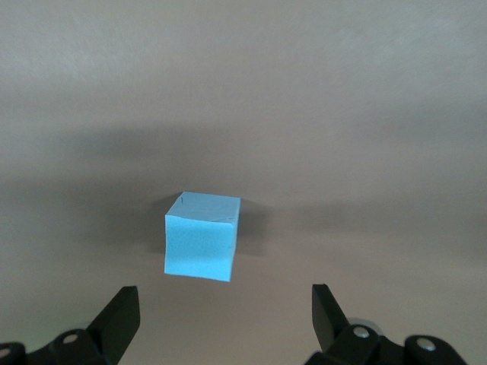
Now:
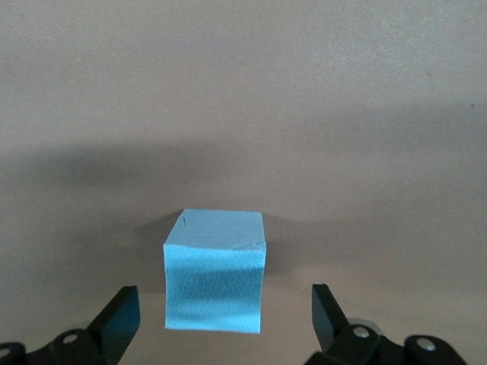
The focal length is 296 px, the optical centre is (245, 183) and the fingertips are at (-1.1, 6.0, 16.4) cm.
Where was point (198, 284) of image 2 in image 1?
[187, 243]
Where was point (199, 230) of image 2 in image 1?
[191, 207]
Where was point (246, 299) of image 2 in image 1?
[220, 256]
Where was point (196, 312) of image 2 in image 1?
[186, 264]
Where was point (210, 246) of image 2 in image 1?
[197, 218]
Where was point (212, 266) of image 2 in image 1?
[197, 232]
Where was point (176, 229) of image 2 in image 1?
[175, 205]
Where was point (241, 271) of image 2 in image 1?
[217, 237]
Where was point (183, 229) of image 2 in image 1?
[180, 205]
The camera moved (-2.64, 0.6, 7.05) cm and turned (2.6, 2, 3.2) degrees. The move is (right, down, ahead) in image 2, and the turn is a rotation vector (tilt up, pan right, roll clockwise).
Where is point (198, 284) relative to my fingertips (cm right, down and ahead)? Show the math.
Match in image 1: (187, 243)
Lens distortion: small
Without the rotation = (187, 243) rotated by (-2.6, -2, -3.2) degrees = (179, 261)
Disparity in y = 261 - 284 = -23 px
Pixels from centre = 261 - 183 = 78 px
Depth = (focal length × move down - pixels from centre × move ahead) / disparity = (296 × 0.6 - 78 × 7.05) / (-23) = (177.6 - 549.9) / (-23) = -372.3 / (-23) = 16.2 cm
Right of the camera = (x - centre x) × depth / focal length = (198 - 245) × 16.2 / 296 = -2.6 cm
Down from the camera = (y - centre y) × depth / focal length = (284 - 183) × 16.2 / 296 = 5.5 cm
From the fingertips = (right, down, depth) - fingertips = (-2.6, 5.5, 16.2) - (-1.1, 6.0, 16.4) = (-1.5, -0.5, -0.2) cm
If I closed now, would that point be between the fingertips? yes
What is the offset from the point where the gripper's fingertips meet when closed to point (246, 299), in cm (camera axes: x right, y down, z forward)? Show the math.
Match in image 1: (220, 256)
Lens distortion: small
Without the rotation = (220, 256) rotated by (-2.6, -2, -3.2) degrees = (214, 272)
Disparity in x = 214 - 246 = -32 px
Pixels from centre = 214 - 245 = -31 px
Depth = (focal length × move right - pixels from centre × move ahead) / disparity = (296 × (-2.64) - (-31) × 7.05) / (-32) = (-781.44 - (-218.55)) / (-32) = -562.89 / (-32) = 17.6 cm
Right of the camera = (x - centre x) × depth / focal length = (246 - 245) × 17.6 / 296 = 0.1 cm
Down from the camera = (y - centre y) × depth / focal length = (299 - 183) × 17.6 / 296 = 6.9 cm
From the fingertips = (right, down, depth) - fingertips = (0.1, 6.9, 17.6) - (-1.1, 6.0, 16.4) = (1.2, 0.9, 1.2) cm
If I closed now, would that point be between the fingertips? maybe
